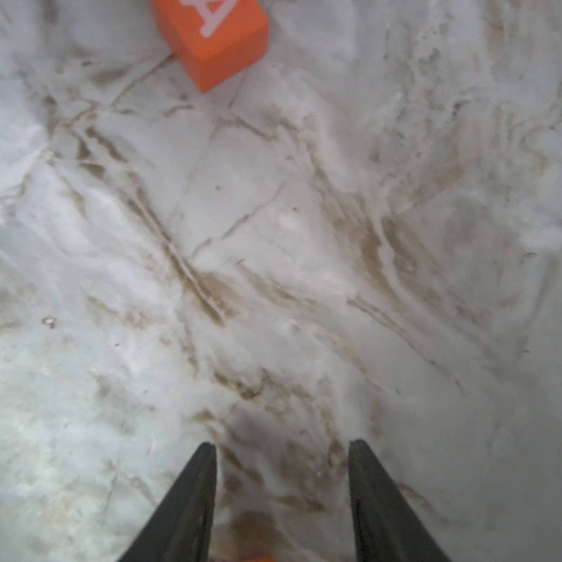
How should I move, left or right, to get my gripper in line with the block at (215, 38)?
left
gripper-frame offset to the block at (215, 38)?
left 0.9 inches / up 4.2 inches / forward 2.6 inches
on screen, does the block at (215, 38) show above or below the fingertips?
above
